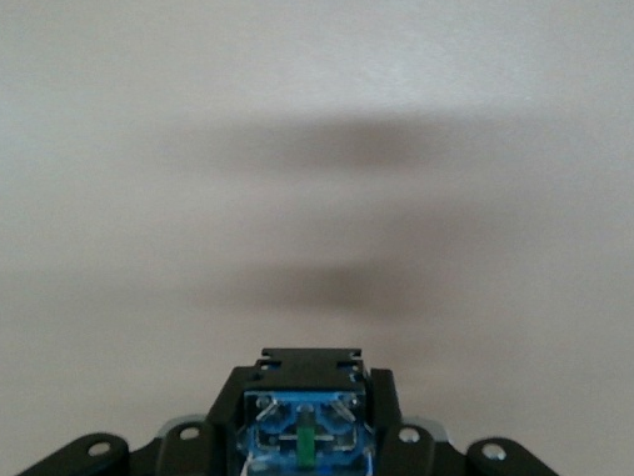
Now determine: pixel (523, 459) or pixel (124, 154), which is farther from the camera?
Pixel (124, 154) is deeper.

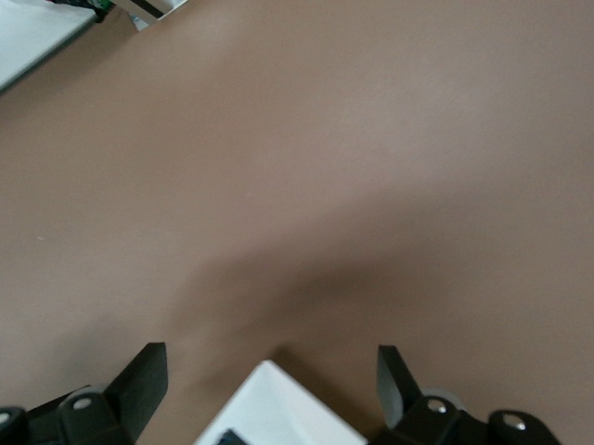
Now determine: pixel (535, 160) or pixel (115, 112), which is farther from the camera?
Pixel (115, 112) is deeper.

